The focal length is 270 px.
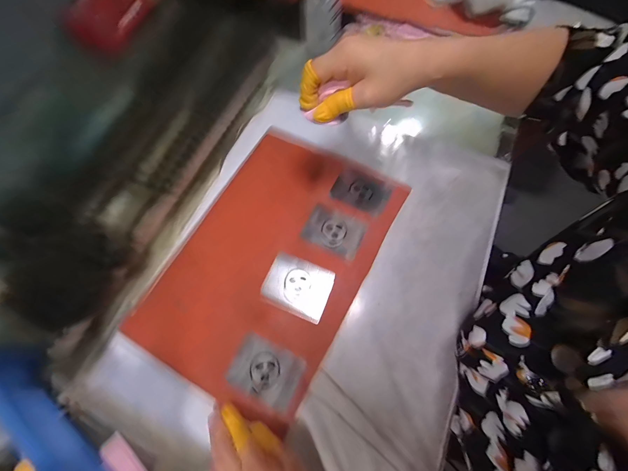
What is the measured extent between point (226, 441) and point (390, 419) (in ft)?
0.618

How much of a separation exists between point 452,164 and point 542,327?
306 millimetres

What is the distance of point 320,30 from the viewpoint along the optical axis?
49.0cm

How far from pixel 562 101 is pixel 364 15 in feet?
1.538

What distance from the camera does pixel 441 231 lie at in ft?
1.294

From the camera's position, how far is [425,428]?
30.6 centimetres

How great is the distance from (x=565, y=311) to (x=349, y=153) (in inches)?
14.61

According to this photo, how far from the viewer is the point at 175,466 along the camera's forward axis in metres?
0.309

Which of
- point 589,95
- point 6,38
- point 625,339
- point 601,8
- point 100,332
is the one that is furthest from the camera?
point 601,8

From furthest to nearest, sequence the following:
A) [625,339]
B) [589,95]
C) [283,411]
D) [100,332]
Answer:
[100,332] > [283,411] > [589,95] > [625,339]

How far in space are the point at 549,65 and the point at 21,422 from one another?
23.94 inches

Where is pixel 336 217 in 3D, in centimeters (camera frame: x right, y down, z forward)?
(3.4, -2.8, 40.3)

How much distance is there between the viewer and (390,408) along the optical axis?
0.320 metres

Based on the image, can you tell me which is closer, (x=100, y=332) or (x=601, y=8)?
(x=100, y=332)

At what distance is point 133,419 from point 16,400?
113 mm

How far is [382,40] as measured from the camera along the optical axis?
0.223m

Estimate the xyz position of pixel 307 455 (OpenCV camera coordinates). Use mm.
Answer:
(-8, 253, 306)

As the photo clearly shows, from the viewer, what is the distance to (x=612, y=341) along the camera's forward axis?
0.146 metres

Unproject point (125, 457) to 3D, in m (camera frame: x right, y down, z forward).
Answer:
(-0.219, 0.258, 0.309)

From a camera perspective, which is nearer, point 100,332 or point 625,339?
point 625,339

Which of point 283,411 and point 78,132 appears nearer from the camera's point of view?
point 283,411

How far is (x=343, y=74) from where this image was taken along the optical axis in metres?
0.232

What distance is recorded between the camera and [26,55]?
43.9 centimetres
